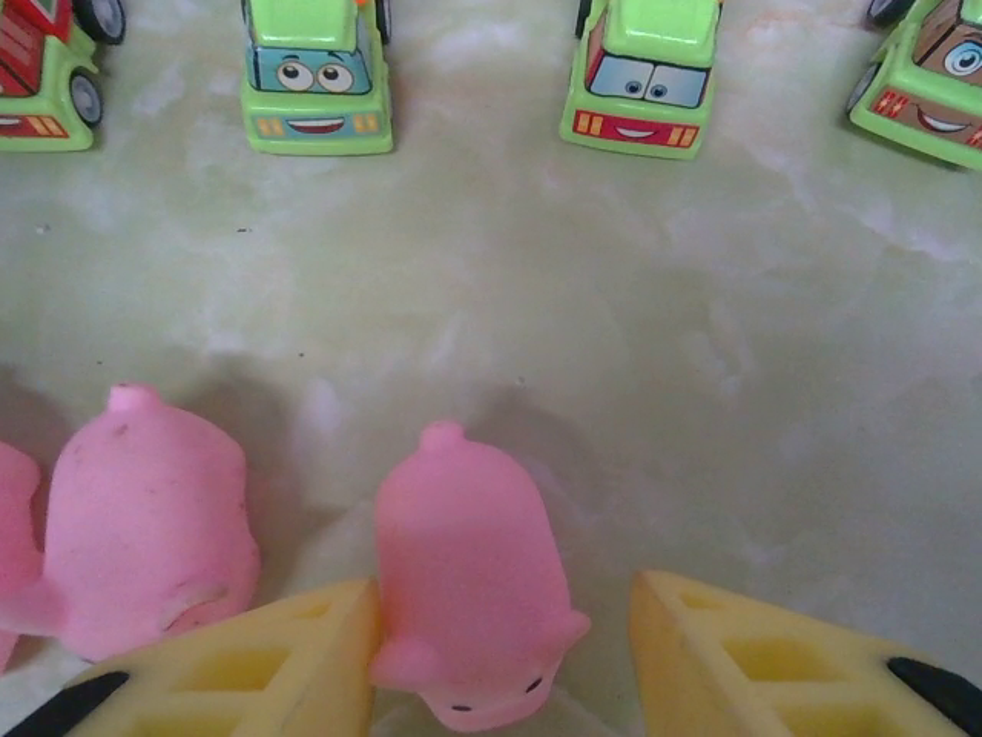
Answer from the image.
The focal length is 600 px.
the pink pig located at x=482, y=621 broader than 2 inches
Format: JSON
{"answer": false}

